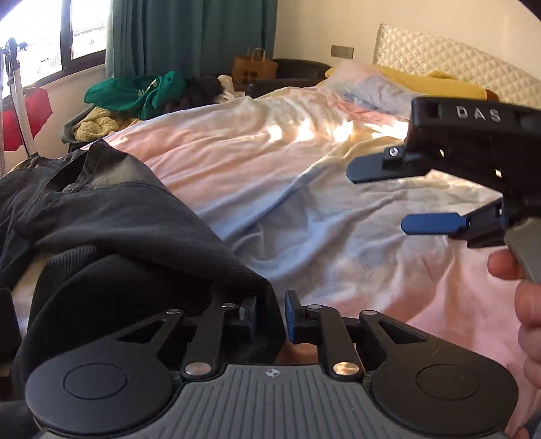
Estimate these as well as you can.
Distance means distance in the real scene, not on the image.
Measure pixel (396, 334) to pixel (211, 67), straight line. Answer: Close to 192 centimetres.
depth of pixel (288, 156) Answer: Roughly 41 centimetres.
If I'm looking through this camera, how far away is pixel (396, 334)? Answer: About 8 centimetres.
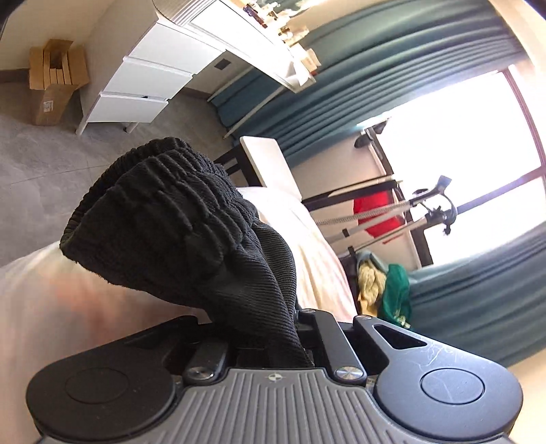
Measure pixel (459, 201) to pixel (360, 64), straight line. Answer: Close to 122 centimetres.
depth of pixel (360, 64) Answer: Roughly 135 centimetres.
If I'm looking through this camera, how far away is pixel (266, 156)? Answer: About 124 centimetres.
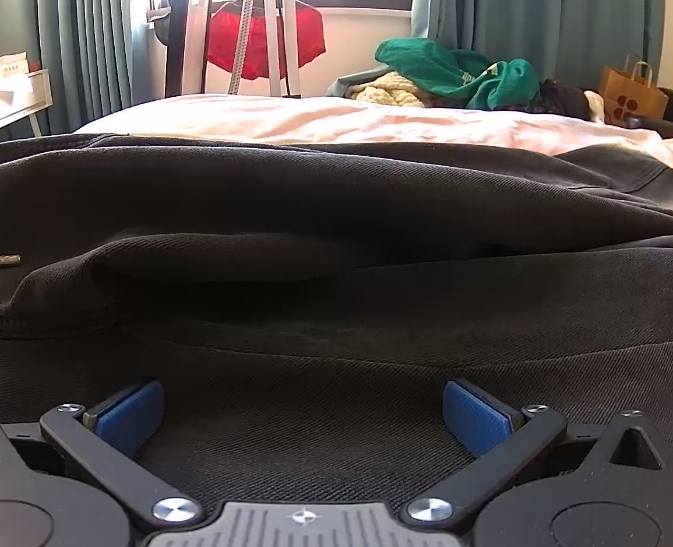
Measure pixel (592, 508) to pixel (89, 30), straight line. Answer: Close to 194 centimetres.
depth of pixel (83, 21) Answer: Roughly 132 centimetres.
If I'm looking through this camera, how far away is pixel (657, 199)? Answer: About 42 centimetres.
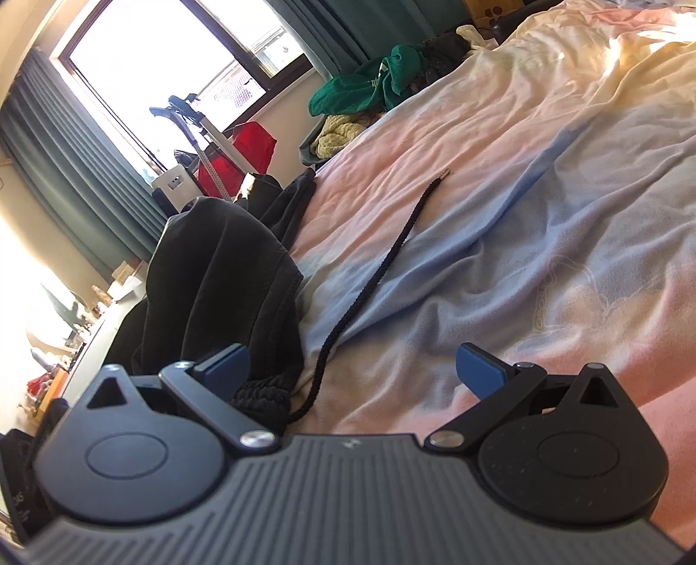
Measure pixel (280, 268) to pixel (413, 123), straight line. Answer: Close to 34 centimetres.
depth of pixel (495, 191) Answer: Roughly 28 centimetres.
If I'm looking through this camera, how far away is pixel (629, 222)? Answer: About 15 centimetres.
